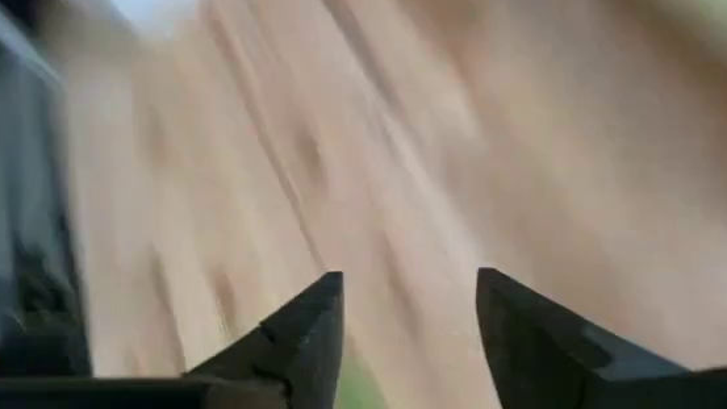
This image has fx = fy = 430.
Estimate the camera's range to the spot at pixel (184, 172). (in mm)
Approx. 367 millimetres.

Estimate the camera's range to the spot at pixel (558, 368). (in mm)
Approx. 67 millimetres.

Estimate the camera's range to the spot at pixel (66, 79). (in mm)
Approx. 503 millimetres.

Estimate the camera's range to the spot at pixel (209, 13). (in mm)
Approx. 413 millimetres.

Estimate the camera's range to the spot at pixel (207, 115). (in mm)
Approx. 374 millimetres.

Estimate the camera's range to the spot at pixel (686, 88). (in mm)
Approx. 215 millimetres.

